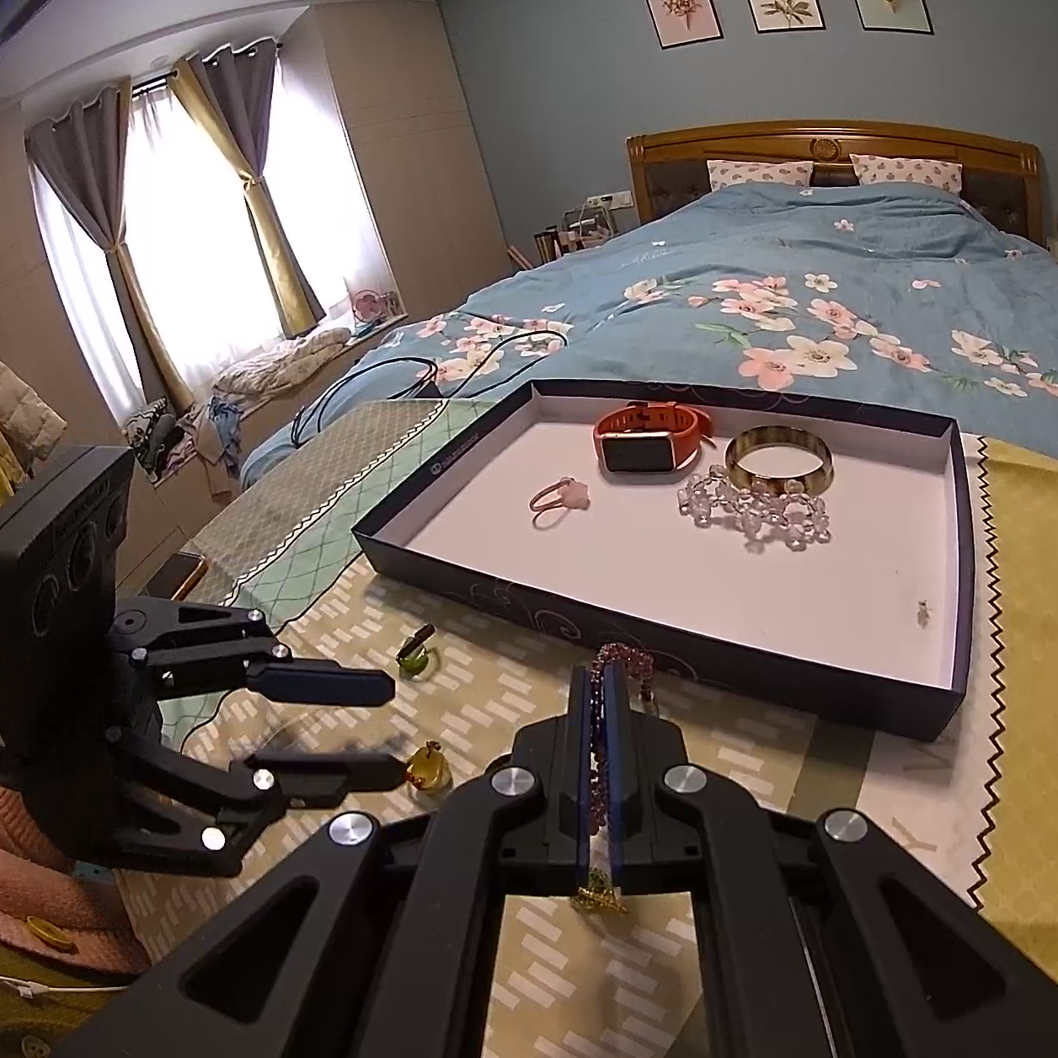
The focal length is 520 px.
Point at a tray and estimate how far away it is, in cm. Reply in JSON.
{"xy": [820, 630], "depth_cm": 19.4}
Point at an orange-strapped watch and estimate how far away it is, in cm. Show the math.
Location: (652, 435)
Endpoints: (594, 437), (702, 437)
Size in pixels = 702 − 594 = 108 px
Real size ≈ 6.4 cm
Distance from the camera = focal length × real size ÷ size in pixels = 520 × 6.4 ÷ 108 = 30.8 cm
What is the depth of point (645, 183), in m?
1.917
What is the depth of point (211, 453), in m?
1.625
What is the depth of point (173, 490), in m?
1.514
